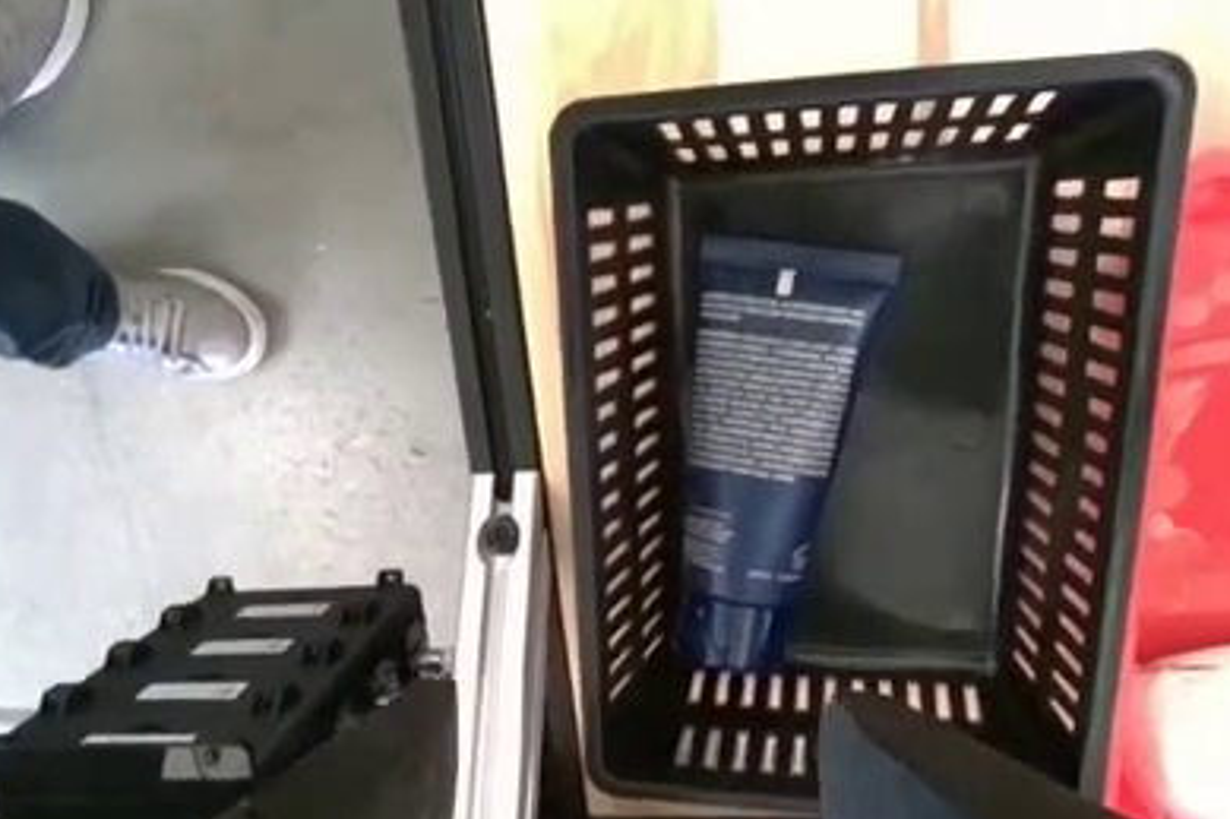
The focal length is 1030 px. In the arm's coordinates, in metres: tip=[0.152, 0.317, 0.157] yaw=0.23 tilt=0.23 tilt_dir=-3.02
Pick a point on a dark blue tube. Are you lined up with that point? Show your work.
Dark blue tube: pixel (779, 447)
Going straight down, the gripper lands at: (730, 427)
Offset right in the image ~ 0.011 m
Offset up in the image ~ -0.004 m
Image right, in the arm's axes = (cos(yaw), sin(yaw)) = (cos(0.23), sin(0.23)) = (0.974, 0.228)
Image up, in the arm's axes = (-sin(yaw), cos(yaw)) = (-0.228, 0.974)
Move = offset right * image right + offset up * image up = 0.011 * (0.974, 0.228) + (-0.004) * (-0.228, 0.974) = (0.012, -0.001) m
New position = tip + move = (0.152, 0.317) + (0.012, -0.001) = (0.164, 0.316) m
Length of the move = sqrt(0.012**2 + (-0.001)**2) = 0.012 m
Lined up (within 0.02 m)? 0.012 < 0.02, so yes
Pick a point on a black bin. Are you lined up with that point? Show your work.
Black bin: pixel (874, 162)
Going straight down, the gripper lands at: (730, 427)
Offset right in the image ~ 0.027 m
Offset up in the image ~ 0.059 m
Image right, in the arm's axes = (cos(yaw), sin(yaw)) = (cos(0.23), sin(0.23)) = (0.974, 0.228)
Image up, in the arm's axes = (-sin(yaw), cos(yaw)) = (-0.228, 0.974)
Move = offset right * image right + offset up * image up = 0.027 * (0.974, 0.228) + 0.059 * (-0.228, 0.974) = (0.013, 0.064) m
New position = tip + move = (0.152, 0.317) + (0.013, 0.064) = (0.165, 0.381) m
Length of the move = sqrt(0.013**2 + 0.064**2) = 0.065 m
Lined up (within 0.02 m)? 0.065 >= 0.02, so no
